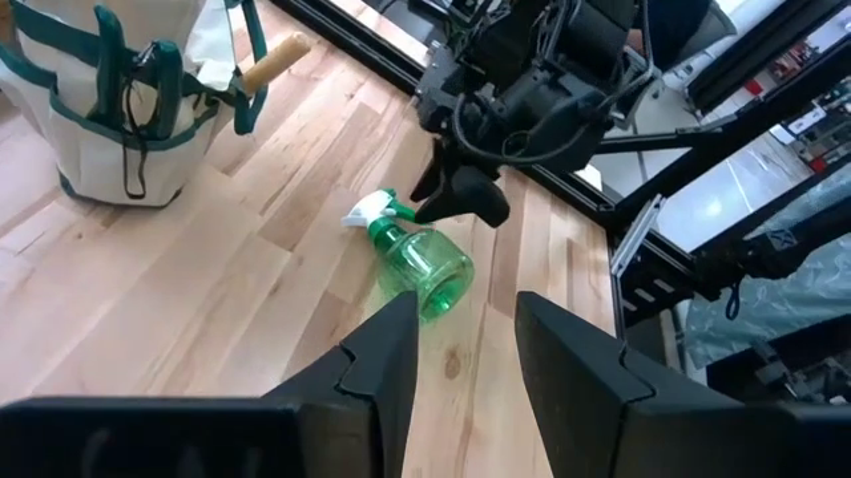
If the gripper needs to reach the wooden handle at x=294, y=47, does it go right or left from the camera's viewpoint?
Left
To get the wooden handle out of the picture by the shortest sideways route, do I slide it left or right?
Left
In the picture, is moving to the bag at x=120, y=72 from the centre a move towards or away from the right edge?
Away from
